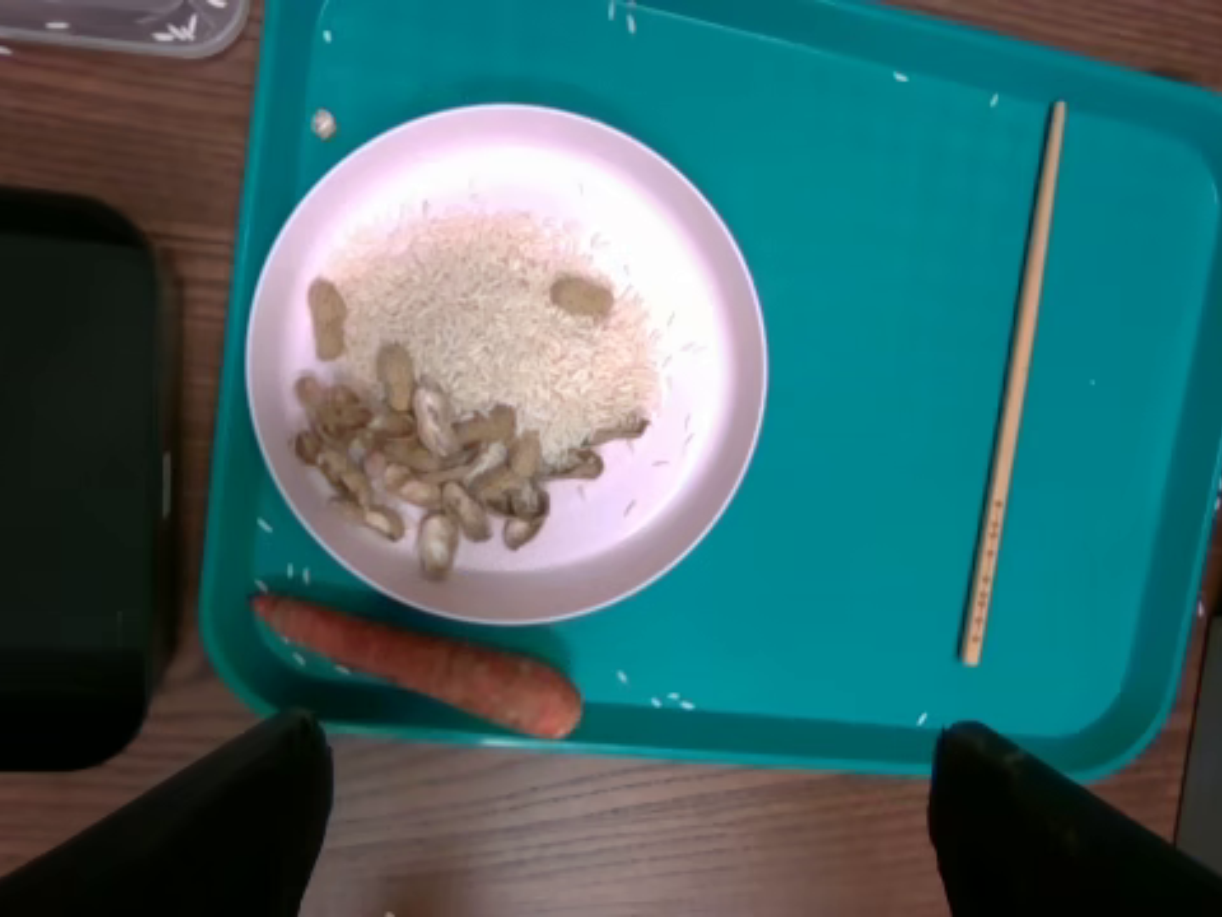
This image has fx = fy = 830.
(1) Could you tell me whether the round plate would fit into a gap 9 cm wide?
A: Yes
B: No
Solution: B
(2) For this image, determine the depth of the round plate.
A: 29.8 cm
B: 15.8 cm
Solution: A
